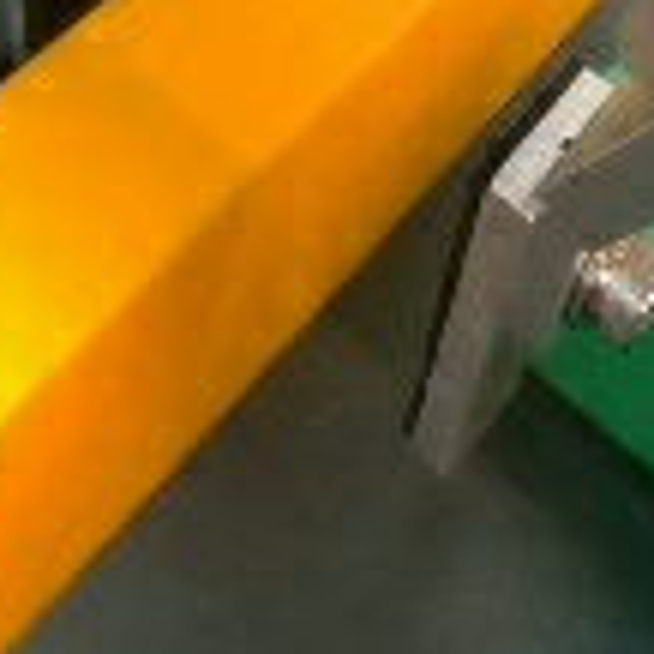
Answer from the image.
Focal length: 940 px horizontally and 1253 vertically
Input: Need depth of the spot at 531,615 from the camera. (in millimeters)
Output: 141 mm
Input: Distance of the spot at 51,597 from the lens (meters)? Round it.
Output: 0.13 m
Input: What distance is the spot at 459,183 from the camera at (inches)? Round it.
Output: 7 in
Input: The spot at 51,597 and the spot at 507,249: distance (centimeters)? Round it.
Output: 7 cm
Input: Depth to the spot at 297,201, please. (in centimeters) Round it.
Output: 14 cm
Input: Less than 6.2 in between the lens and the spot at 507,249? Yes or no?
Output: yes
